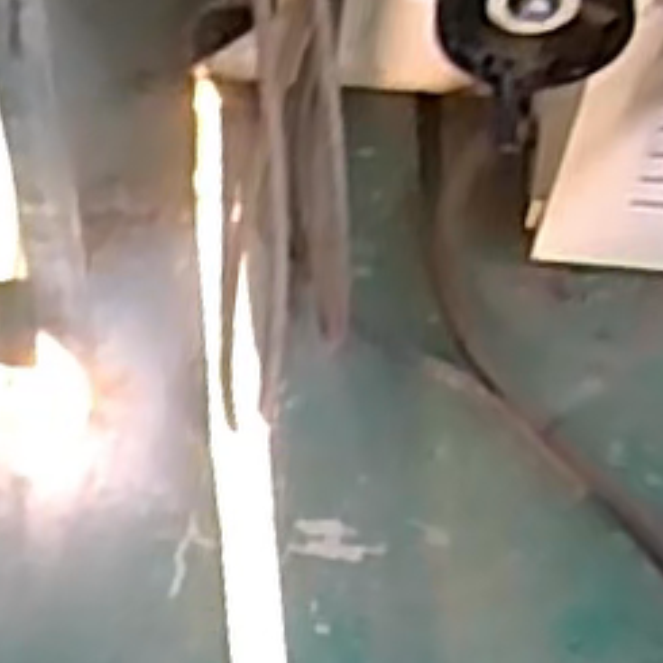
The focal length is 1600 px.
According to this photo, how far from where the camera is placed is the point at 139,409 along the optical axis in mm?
1687

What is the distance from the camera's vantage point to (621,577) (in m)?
1.66

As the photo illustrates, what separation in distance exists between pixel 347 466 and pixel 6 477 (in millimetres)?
359

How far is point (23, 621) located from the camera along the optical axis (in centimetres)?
155.6

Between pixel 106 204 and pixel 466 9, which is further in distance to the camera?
pixel 106 204

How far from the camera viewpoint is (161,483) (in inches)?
64.99

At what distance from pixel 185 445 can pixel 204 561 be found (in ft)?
0.42

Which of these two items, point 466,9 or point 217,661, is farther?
point 217,661

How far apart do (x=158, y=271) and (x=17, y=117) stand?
60.6cm

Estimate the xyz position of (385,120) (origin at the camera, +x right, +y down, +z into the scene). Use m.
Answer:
(0.064, -0.256, 1.968)

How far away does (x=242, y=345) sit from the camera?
1.76 metres

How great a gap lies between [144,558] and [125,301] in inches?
11.58

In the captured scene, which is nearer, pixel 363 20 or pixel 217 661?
pixel 217 661

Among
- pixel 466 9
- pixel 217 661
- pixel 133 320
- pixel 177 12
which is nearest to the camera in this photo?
pixel 466 9

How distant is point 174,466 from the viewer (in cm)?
165.9

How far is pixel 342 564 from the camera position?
5.363 ft

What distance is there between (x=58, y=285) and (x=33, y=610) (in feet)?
1.13

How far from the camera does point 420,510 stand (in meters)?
1.71

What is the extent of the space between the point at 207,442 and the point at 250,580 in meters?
0.15

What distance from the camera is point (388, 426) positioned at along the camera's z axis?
1726 millimetres

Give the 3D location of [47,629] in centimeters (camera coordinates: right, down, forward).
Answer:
(-28.1, 29.6, 156.0)

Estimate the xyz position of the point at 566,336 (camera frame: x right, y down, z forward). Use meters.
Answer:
(0.261, 0.007, 1.829)

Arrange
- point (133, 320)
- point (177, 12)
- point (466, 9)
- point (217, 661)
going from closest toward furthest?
1. point (466, 9)
2. point (217, 661)
3. point (133, 320)
4. point (177, 12)
